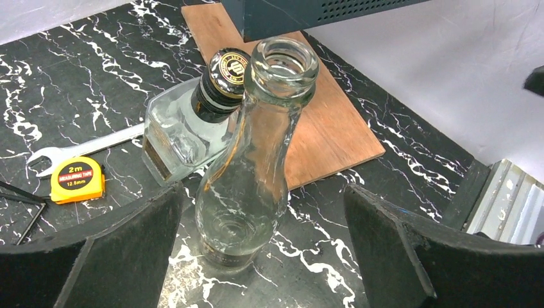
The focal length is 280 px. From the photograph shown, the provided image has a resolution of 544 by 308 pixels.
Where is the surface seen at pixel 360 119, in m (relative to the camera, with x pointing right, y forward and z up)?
(0.168, 0.497, 0.068)

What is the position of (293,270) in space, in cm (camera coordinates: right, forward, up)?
(3.5, 36.0, -14.8)

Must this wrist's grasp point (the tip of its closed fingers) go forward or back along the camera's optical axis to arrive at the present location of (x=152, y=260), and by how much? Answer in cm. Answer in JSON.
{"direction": "back", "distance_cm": 3.9}

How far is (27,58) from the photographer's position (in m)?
0.443

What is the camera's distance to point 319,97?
0.506m

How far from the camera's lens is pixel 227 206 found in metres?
0.206

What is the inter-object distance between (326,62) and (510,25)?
0.294 meters

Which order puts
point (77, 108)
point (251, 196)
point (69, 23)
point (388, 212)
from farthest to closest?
1. point (69, 23)
2. point (77, 108)
3. point (251, 196)
4. point (388, 212)

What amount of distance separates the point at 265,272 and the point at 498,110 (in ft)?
1.607

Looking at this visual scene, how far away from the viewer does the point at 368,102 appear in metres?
0.542

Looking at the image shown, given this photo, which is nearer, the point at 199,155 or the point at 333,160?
the point at 199,155

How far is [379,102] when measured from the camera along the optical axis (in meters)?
0.549

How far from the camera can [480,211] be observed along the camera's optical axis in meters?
0.466

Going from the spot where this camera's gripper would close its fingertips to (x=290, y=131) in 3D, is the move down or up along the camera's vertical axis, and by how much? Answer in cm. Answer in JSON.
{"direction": "up", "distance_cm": 3.1}

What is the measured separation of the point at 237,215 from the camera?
208mm

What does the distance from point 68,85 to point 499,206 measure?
0.747 meters

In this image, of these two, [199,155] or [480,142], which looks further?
[480,142]

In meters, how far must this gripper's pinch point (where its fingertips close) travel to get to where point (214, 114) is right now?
0.057

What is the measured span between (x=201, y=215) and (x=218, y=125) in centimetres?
8.8

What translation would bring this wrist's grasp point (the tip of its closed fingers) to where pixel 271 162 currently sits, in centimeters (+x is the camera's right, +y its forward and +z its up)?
(0.5, 1.1, 1.5)

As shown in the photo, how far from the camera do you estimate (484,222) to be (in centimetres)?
45.7

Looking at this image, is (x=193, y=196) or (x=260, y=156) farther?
(x=193, y=196)

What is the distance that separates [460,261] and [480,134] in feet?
1.969

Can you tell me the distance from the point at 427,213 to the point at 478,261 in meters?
0.447

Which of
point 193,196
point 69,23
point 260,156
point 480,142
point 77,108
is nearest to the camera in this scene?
point 260,156

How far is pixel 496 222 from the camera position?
0.460m

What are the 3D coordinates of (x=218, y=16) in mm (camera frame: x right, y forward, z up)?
(-100, 568, 289)
